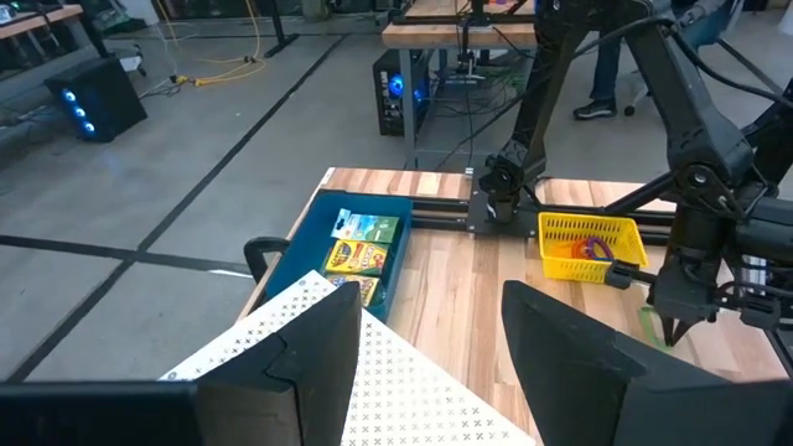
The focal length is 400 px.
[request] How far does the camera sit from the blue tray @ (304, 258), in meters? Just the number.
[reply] 0.699
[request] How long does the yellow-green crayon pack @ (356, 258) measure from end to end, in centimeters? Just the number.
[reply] 9.8
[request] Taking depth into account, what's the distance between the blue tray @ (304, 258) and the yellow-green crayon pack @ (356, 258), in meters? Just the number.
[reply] 0.092
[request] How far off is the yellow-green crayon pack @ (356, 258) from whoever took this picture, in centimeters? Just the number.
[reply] 68.9
